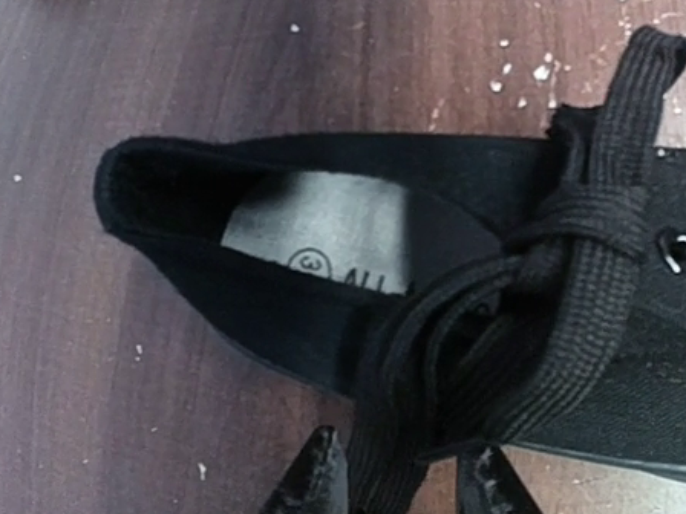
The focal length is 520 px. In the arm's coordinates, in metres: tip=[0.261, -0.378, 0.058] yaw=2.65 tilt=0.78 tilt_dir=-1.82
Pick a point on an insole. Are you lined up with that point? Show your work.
Insole: at (375, 236)
Where the gripper would land if it went straight down: (400, 450)
Gap right in the picture: about -0.013 m
Gap up in the picture: about 0.051 m
Picture right, in the arm's axes = (cos(yaw), sin(yaw)) = (cos(2.65), sin(2.65)) = (-0.882, 0.472)
Picture up, in the arm's axes = (-sin(yaw), cos(yaw)) = (-0.472, -0.882)
Move = gap right * picture right + gap up * picture up = -0.013 * (-0.882, 0.472) + 0.051 * (-0.472, -0.882) = (-0.013, -0.051) m
Target = tip + move = (0.261, -0.378) + (-0.013, -0.051) = (0.248, -0.429) m
Distance to move = sqrt((-0.013)^2 + (-0.051)^2) = 0.053 m
Lined up (within 0.02 m)? 0.053 >= 0.02, so no
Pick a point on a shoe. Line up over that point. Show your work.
Shoe: at (590, 294)
Where the gripper would land if it went straight down: (400, 450)
Gap right in the picture: about 0.034 m
Gap up in the picture: about 0.028 m
Picture right, in the arm's axes = (cos(yaw), sin(yaw)) = (cos(2.65), sin(2.65)) = (-0.882, 0.472)
Picture up, in the arm's axes = (-sin(yaw), cos(yaw)) = (-0.472, -0.882)
Move = gap right * picture right + gap up * picture up = 0.034 * (-0.882, 0.472) + 0.028 * (-0.472, -0.882) = (-0.043, -0.009) m
Target = tip + move = (0.261, -0.378) + (-0.043, -0.009) = (0.218, -0.387) m
Distance to move = sqrt((-0.043)^2 + (-0.009)^2) = 0.044 m
Already lined up (within 0.02 m)? 0.044 >= 0.02, so no
